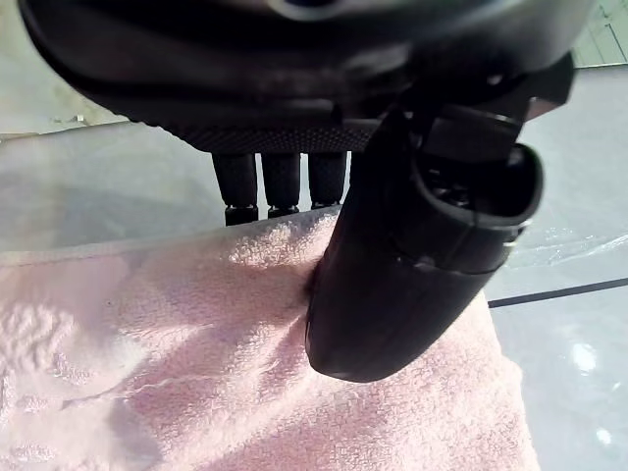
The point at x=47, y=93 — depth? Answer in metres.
0.243 metres

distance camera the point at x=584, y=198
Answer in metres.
0.247 metres

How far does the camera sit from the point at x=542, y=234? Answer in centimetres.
23.8 centimetres

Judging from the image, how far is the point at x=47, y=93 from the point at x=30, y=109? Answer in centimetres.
3.0 centimetres

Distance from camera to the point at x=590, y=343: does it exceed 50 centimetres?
Nope

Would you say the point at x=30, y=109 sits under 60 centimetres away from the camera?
Yep

